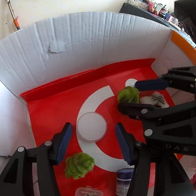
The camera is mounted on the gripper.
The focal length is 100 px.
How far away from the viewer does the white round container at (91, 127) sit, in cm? 11.9 cm
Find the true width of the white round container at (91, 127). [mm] 37 mm
